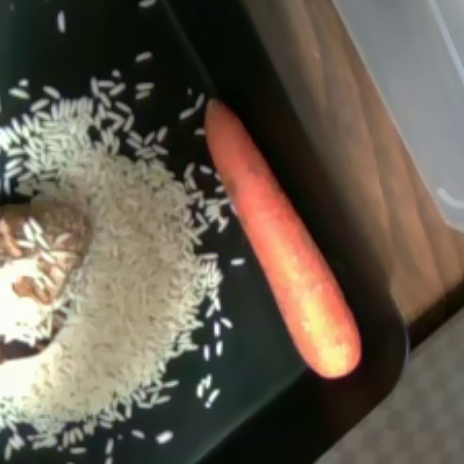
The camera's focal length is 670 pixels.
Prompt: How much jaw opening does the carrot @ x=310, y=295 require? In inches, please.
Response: 0.9 in.

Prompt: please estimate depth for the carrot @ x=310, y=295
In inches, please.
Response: 11.3 in.

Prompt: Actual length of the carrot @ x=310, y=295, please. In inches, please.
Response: 5.1 in.

